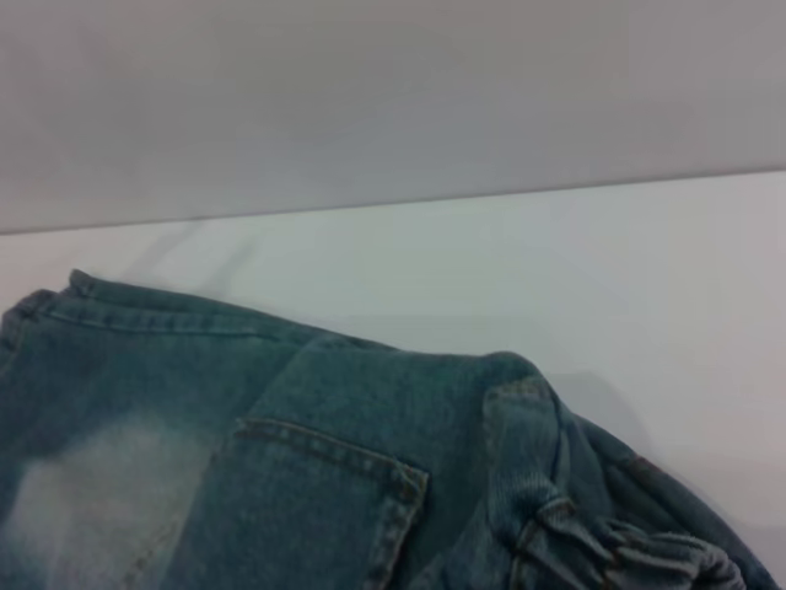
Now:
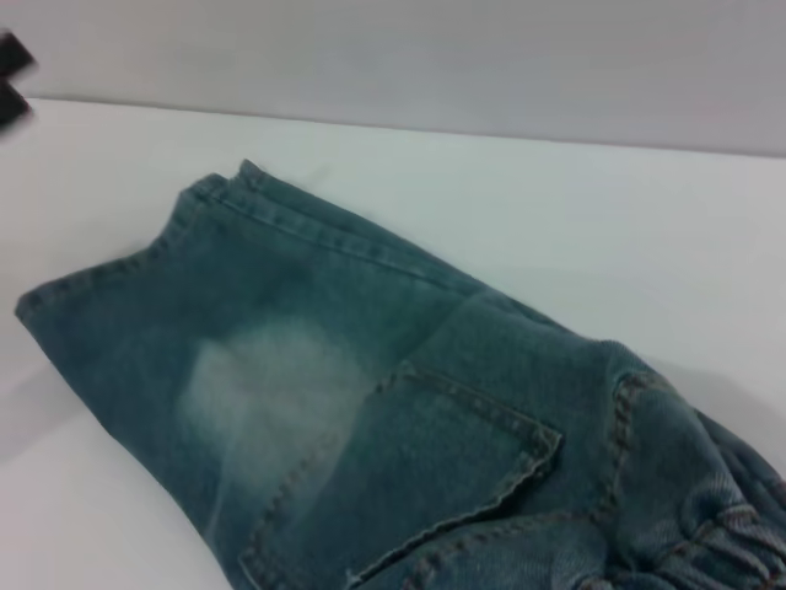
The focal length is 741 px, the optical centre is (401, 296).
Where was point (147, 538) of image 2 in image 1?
out of view
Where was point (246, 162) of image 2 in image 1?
[75, 272]
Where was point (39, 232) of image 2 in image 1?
out of view
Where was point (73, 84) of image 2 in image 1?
out of view
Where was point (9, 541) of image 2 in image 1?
out of view
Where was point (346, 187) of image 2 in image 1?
[182, 273]
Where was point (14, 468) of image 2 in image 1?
out of view
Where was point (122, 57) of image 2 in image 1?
out of view
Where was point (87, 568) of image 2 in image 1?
out of view
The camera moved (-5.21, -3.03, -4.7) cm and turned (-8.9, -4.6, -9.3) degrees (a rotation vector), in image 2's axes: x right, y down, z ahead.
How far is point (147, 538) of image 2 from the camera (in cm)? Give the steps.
Same point in image 1: out of view, so can't triangulate
Depth by eye: about 41.9 cm
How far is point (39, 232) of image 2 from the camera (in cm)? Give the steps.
Same point in image 1: out of view, so can't triangulate
Depth by eye: about 64.3 cm
